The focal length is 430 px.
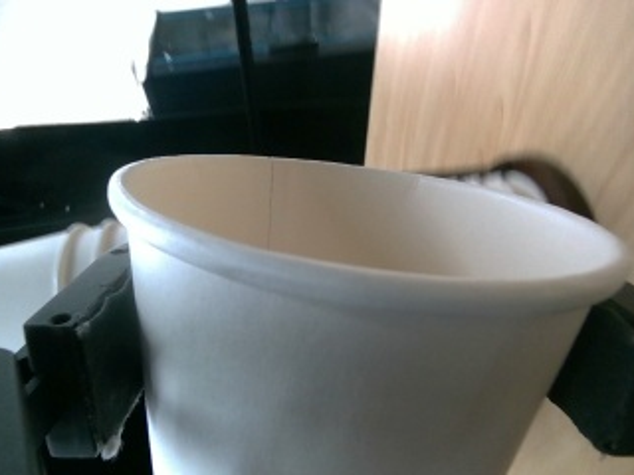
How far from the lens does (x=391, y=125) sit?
491 millimetres

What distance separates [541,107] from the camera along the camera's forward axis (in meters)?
0.240

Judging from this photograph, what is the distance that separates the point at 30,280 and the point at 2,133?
1.400 meters

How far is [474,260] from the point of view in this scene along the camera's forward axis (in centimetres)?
11.2

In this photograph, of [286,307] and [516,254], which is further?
[516,254]

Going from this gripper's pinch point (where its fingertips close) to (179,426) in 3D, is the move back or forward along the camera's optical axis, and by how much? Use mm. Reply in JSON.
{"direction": "back", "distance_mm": 47}

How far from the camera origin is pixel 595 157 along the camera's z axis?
0.209 meters

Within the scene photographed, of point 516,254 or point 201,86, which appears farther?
point 201,86

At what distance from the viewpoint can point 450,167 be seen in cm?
36.1

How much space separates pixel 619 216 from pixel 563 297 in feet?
0.606

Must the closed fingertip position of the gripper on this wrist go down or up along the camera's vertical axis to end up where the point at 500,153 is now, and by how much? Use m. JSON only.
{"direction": "up", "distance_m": 0.062}

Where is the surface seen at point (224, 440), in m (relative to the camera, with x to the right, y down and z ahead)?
(-0.013, 0.029, 0.061)

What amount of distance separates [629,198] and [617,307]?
0.509 ft

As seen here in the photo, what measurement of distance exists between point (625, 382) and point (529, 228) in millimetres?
38

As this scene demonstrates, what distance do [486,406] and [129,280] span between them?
0.060 meters

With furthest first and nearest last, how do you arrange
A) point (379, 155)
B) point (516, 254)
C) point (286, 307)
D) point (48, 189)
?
point (48, 189) > point (379, 155) > point (516, 254) > point (286, 307)

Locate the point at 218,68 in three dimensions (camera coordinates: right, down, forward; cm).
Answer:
(-33.4, -57.7, 144.8)

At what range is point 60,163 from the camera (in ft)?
4.397

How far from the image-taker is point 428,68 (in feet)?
1.218

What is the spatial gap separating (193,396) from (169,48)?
1.787 metres

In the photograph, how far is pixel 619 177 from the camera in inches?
7.75

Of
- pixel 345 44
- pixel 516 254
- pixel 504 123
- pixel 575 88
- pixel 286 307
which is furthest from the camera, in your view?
pixel 345 44

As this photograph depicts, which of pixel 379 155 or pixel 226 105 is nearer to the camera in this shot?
pixel 379 155

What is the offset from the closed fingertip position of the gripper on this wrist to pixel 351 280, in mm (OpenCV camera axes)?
(0, -2, -68)

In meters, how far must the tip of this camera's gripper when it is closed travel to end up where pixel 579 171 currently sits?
0.170

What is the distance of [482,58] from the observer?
0.288 meters

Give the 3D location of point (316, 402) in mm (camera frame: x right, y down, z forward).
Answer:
(0, 20, 53)
